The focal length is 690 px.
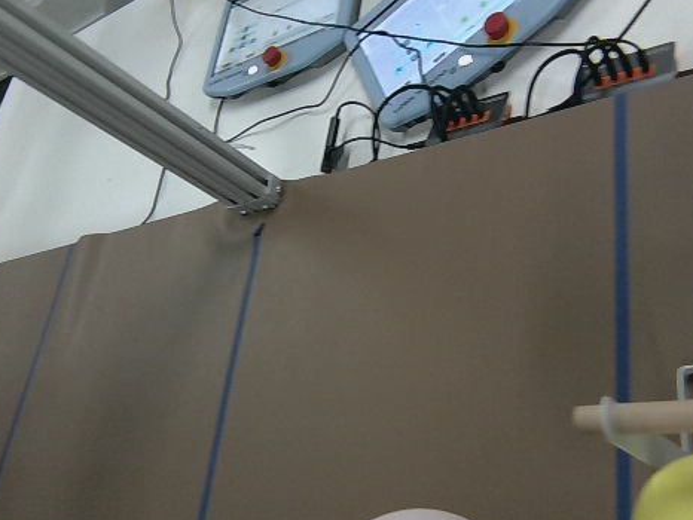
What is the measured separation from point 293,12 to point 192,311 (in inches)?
20.51

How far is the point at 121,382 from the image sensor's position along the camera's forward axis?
82.3cm

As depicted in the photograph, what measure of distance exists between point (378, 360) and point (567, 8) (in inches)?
17.76

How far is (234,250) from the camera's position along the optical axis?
79.1cm

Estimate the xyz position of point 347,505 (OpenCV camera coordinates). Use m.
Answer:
(0.001, 0.201, 0.566)

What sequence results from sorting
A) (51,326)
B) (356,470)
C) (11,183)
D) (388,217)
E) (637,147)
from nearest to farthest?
(637,147) < (356,470) < (388,217) < (51,326) < (11,183)

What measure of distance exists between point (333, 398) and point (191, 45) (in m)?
0.889

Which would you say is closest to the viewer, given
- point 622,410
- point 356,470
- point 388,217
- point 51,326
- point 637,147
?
point 622,410

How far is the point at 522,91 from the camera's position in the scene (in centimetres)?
75.2

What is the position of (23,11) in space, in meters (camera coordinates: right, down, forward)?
(-0.254, -0.196, 0.550)

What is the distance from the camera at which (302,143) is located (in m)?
0.966

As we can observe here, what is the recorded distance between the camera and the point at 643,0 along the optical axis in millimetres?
701

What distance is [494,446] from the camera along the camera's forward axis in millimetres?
507

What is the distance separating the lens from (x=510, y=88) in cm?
76.2

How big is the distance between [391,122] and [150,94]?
300mm

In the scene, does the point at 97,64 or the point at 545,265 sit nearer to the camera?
the point at 545,265

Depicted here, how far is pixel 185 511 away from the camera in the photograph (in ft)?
2.224

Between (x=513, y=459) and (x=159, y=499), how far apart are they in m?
0.387

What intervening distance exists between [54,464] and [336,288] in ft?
1.434

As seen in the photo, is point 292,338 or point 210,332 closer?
point 292,338

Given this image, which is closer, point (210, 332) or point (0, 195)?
point (210, 332)

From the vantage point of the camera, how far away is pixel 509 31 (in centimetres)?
76.0

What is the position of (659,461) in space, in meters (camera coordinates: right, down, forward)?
(0.158, 0.102, 0.341)
